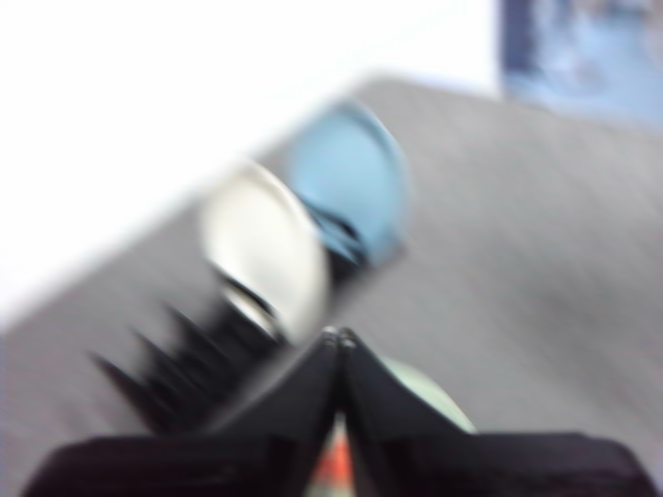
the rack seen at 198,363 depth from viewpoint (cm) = 57
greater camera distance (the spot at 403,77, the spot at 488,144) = spot at 403,77
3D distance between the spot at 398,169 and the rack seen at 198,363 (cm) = 34
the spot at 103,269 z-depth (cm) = 77
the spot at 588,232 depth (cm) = 65
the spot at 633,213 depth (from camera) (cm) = 66
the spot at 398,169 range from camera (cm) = 59
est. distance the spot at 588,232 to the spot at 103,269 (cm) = 74
